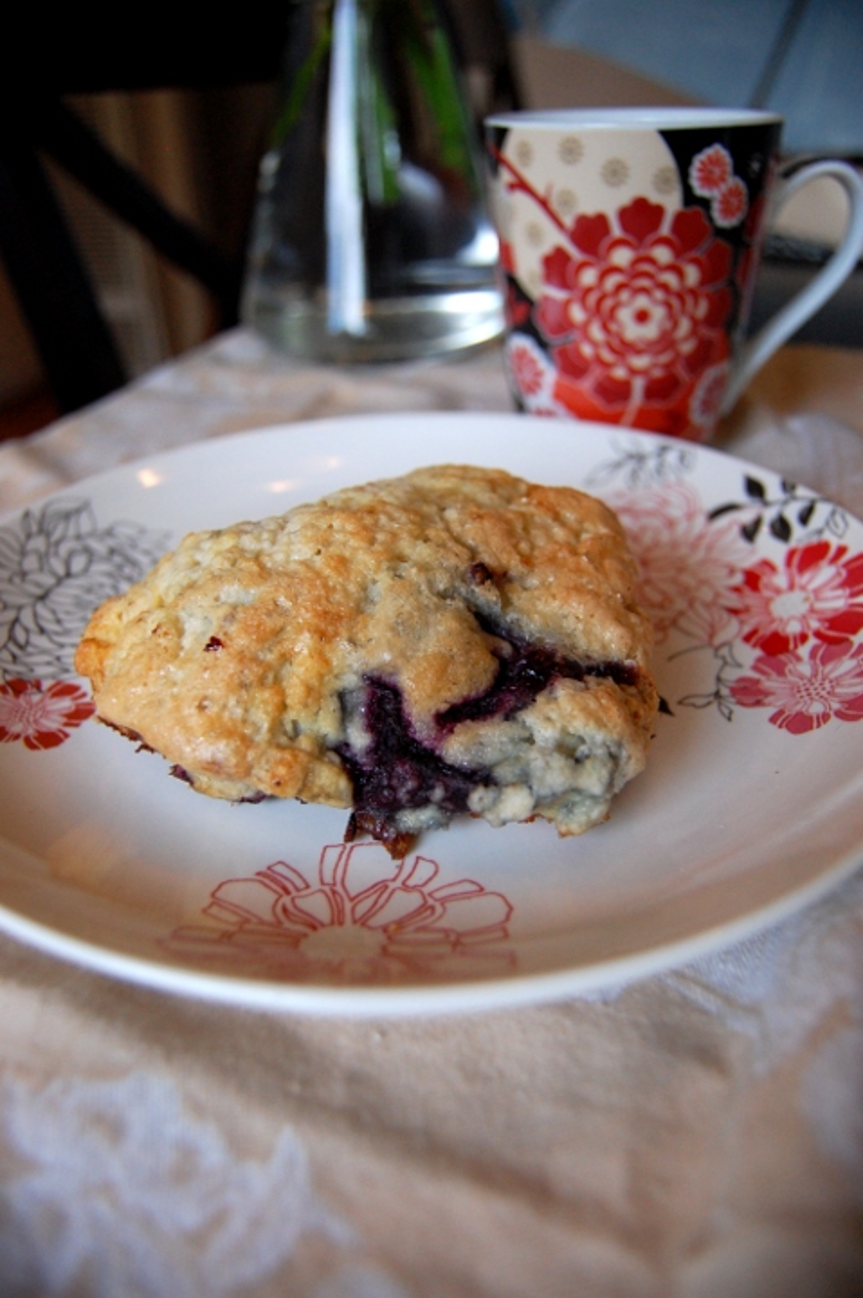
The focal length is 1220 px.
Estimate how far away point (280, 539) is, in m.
0.228
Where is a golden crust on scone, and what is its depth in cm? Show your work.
Position in the image: (395, 655)
Endpoints: (76, 660), (649, 649)
Size in the image = sqrt((649 - 76)^2 + (660 - 649)^2) = 573 px
Real size: about 10.0 cm
Depth = focal length * real size / size in the image = 1220 * 10.0 / 573 = 21.3 cm
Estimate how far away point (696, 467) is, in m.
0.303
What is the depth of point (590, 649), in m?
0.220
